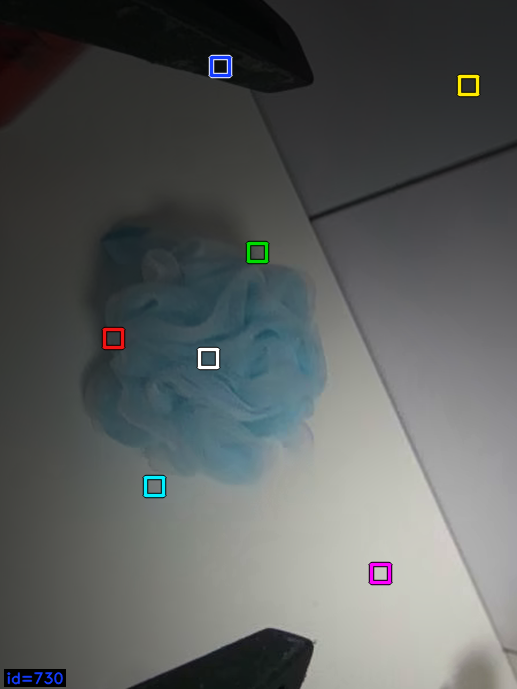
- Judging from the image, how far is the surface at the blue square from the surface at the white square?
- about 28.6 centimeters
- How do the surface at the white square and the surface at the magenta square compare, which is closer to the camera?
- the surface at the white square
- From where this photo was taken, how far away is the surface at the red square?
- about 40.6 centimeters
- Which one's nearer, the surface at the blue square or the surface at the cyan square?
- the surface at the blue square
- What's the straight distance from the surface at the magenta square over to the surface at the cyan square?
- about 21.1 centimeters
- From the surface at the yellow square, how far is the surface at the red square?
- about 25.5 centimeters
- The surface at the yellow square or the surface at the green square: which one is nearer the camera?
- the surface at the yellow square
